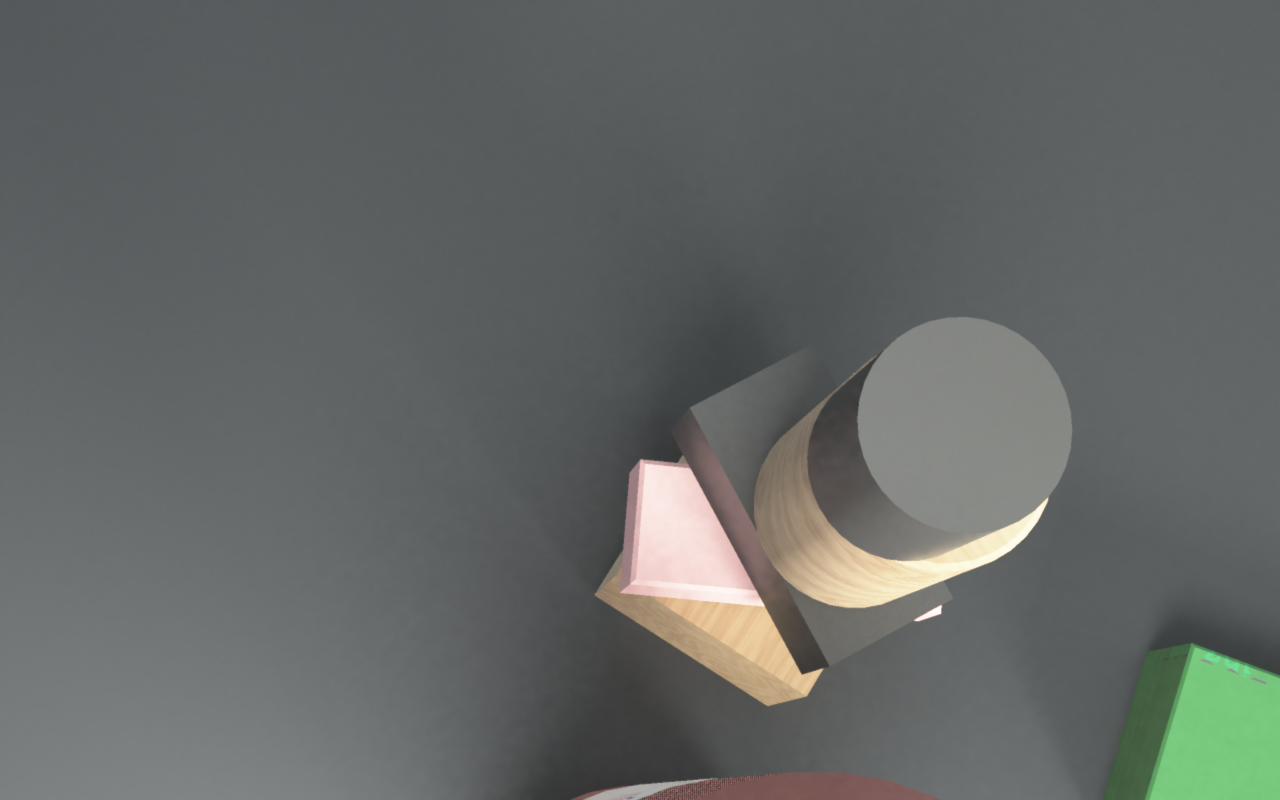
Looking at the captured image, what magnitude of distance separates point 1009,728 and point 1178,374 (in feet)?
0.343

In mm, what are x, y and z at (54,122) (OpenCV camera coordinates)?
(-148, -70, 586)

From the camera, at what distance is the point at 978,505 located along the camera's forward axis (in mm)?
365

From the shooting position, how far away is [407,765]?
0.569 meters

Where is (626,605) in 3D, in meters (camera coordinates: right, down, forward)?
(-0.003, 0.050, 0.566)

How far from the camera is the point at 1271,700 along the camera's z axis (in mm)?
562

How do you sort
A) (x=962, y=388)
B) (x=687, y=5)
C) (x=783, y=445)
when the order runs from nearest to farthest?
(x=962, y=388) < (x=783, y=445) < (x=687, y=5)

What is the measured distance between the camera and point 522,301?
0.592 meters

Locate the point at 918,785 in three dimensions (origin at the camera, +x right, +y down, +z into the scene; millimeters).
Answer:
(70, 97, 583)

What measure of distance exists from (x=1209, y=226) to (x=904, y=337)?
0.276m

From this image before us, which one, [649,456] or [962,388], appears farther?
[649,456]

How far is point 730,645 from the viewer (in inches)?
20.91

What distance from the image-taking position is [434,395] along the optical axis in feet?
1.921

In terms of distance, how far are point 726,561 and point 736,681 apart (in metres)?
0.072

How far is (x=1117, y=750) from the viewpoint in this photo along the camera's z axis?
590mm

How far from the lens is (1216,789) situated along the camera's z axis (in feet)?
1.827

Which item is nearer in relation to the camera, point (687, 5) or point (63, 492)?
point (63, 492)

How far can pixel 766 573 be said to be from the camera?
49.2cm

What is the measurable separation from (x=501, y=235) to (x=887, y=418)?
24.6 centimetres

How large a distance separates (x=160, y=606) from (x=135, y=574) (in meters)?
0.010

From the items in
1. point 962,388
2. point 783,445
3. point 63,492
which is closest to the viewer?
point 962,388

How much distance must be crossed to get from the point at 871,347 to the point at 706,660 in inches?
3.71

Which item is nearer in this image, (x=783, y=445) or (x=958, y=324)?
(x=958, y=324)
